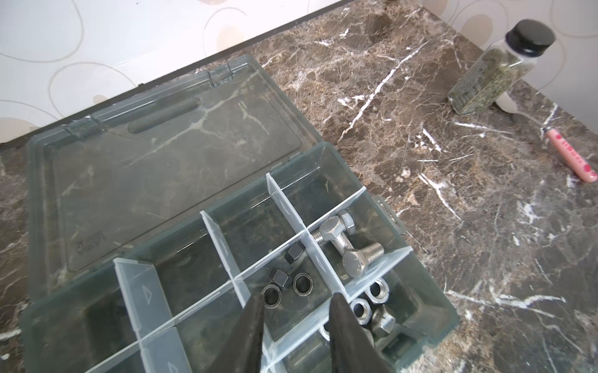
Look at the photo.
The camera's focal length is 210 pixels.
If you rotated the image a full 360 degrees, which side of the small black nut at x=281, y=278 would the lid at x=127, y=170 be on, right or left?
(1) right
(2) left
2
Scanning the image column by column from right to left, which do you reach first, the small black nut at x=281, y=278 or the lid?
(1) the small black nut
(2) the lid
1
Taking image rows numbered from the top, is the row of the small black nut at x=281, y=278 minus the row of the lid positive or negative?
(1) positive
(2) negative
1
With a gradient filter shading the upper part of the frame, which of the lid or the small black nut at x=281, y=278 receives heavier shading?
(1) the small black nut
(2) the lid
2
